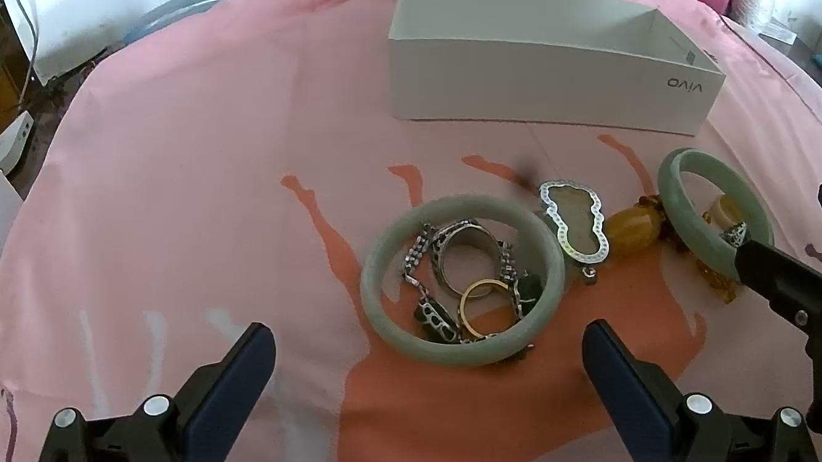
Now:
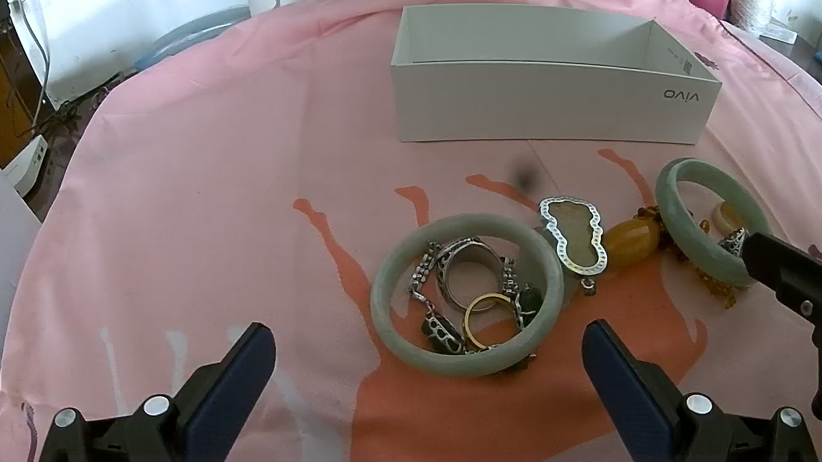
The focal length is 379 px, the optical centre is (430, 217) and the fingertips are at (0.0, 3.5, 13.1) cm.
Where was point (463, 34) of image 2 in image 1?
[462, 11]
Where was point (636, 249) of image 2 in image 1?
[637, 238]
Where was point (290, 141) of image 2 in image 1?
[279, 115]
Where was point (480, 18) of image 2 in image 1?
out of view
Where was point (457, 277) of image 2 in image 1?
[452, 261]
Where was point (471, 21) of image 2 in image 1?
out of view
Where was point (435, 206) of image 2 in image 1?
[429, 185]
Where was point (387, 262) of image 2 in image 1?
[378, 243]
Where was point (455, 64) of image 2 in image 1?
[453, 39]
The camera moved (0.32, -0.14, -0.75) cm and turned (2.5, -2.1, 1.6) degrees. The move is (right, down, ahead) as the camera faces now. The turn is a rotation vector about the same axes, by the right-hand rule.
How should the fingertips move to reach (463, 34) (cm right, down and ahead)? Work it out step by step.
Same point in image 1: (462, 11)
Lens distortion: too large to triangulate
Estimated depth ~ 22.6 cm
Right of the camera ~ 2.2 cm
Down from the camera ~ -12.0 cm
From the fingertips = (right, down, depth) - fingertips = (2.2, -12.0, 22.6) - (0.0, 3.5, 13.1) = (2.2, -15.5, 9.5) cm
Between the fingers? no
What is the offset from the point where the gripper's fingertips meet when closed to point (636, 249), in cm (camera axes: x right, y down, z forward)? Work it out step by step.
Same point in image 1: (637, 238)
Lens distortion: large, but it mostly cancels out here
Corrected for the turn = (637, 238) rotated by (-2.5, 2.1, -1.6) degrees = (657, 249)
Shift in x = 657 - 636 = 21 px
Pixels from centre = 657 - 430 = 227 px
Depth = (focal length * move right - pixels from centre * move ahead) / shift = (379 * 0.32 - 227 * (-0.75)) / 21 = (121.28 - (-170.25)) / 21 = 291.53 / 21 = 13.9 cm
Right of the camera ~ 8.5 cm
Down from the camera ~ 1.3 cm
From the fingertips = (right, down, depth) - fingertips = (8.5, 1.3, 13.9) - (0.0, 3.5, 13.1) = (8.5, -2.2, 0.8) cm
Between the fingers? no
